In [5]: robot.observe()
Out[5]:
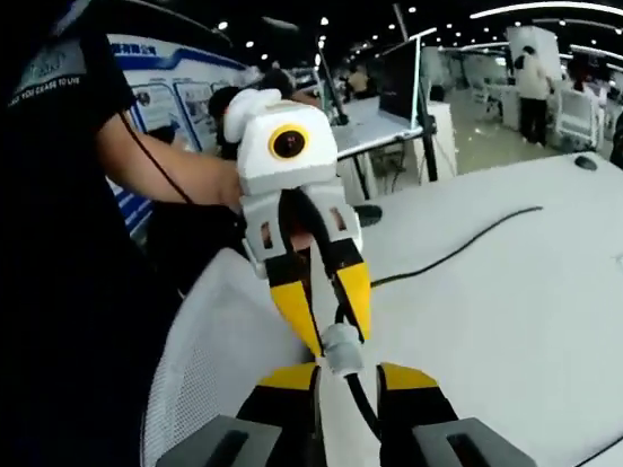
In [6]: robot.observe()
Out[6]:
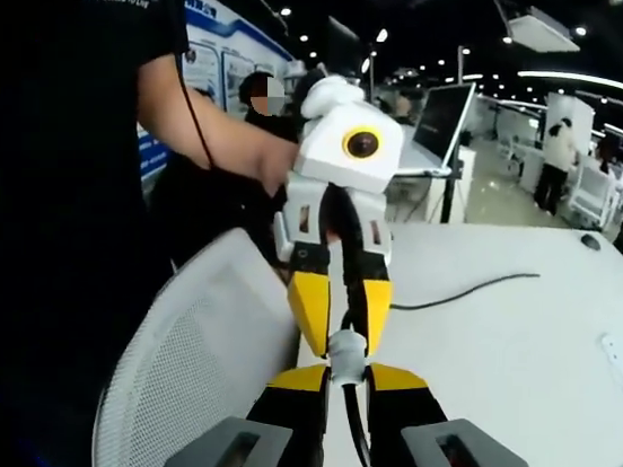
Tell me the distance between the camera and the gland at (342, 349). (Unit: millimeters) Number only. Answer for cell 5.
112
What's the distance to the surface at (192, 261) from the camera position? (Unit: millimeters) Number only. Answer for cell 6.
260
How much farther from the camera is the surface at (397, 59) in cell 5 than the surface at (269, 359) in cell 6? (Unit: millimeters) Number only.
203
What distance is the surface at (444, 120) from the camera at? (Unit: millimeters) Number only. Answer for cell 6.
518
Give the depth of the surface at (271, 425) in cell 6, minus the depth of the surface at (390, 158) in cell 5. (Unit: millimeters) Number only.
-2540
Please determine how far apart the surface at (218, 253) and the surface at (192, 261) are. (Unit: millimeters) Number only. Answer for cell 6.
39
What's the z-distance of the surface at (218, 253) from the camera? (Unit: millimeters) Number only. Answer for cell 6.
291
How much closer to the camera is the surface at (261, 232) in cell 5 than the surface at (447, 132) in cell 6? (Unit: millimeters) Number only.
320
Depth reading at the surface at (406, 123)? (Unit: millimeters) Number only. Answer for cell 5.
520
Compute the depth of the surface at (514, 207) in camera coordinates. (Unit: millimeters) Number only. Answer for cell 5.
376
